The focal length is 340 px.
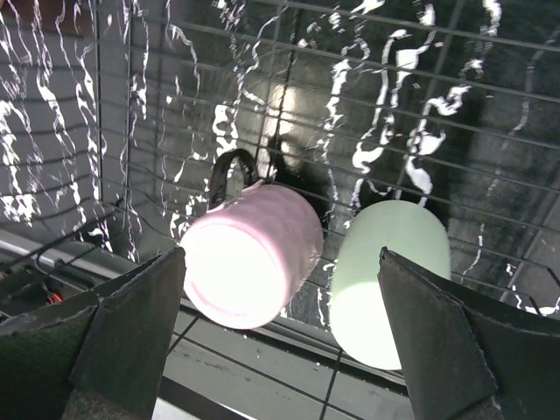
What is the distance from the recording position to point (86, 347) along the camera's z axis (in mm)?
76

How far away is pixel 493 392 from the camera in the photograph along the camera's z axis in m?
0.068

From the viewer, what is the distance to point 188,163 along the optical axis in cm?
33.6

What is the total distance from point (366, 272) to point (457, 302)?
94 mm

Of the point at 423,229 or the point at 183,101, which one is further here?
the point at 183,101

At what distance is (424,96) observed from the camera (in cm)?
24.8

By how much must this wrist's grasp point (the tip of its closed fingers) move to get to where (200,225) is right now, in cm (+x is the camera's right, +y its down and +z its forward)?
(-5.1, -1.2, 7.1)

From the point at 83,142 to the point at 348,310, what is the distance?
1.137 feet

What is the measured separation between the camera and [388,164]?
27.2 cm

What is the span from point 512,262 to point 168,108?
1.063ft

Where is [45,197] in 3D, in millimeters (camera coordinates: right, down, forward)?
(-299, -21, 425)

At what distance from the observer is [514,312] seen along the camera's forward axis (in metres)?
0.081

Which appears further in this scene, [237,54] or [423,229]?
[237,54]

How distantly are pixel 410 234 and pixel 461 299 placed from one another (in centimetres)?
12.8

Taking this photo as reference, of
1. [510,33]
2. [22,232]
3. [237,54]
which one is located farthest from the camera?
[22,232]

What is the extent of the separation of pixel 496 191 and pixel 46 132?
1.496ft

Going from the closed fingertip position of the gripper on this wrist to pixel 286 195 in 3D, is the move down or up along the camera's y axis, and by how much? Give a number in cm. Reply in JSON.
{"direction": "up", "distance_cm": 3.4}

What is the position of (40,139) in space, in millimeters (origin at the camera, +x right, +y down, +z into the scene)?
(-283, -86, 395)

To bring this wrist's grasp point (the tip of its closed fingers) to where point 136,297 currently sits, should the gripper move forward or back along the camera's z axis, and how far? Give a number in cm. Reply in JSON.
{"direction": "back", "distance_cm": 4.8}

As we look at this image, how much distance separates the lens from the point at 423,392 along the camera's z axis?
0.337 ft

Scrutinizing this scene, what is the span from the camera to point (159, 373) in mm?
120

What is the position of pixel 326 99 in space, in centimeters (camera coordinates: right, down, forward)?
(3.4, -9.1, 27.2)

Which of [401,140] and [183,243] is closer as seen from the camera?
[183,243]

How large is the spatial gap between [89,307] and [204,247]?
0.441 feet

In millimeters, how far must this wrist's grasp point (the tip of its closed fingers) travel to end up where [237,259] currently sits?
70

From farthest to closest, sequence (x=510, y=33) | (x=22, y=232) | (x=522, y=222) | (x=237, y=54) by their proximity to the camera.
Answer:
(x=22, y=232) → (x=237, y=54) → (x=522, y=222) → (x=510, y=33)

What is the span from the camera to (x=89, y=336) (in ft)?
0.252
